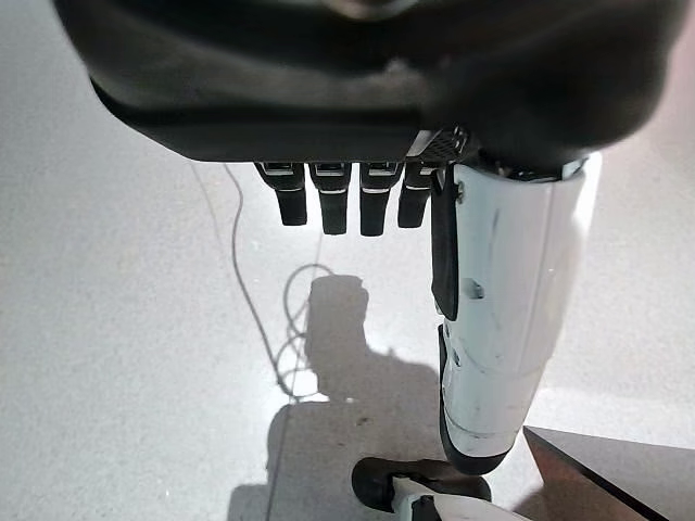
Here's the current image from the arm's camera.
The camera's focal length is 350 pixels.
Could you work out the distance between the surface at (627, 417) and the surface at (507, 499)?
Approximately 199 millimetres
Camera distance of the surface at (253, 340)?
Approximately 502 millimetres
Give me the depth of the surface at (159, 500).
Approximately 439 millimetres
Need the closer of the surface at (507, 499) and the surface at (171, 292) to the camera.
The surface at (507, 499)
Say the depth of the surface at (144, 360).
Approximately 492 millimetres
Is the gap between the camera and the surface at (194, 213) smaller than 800 millimetres? (Y/N)
Y
Estimate depth: the surface at (627, 417).
Approximately 472 millimetres
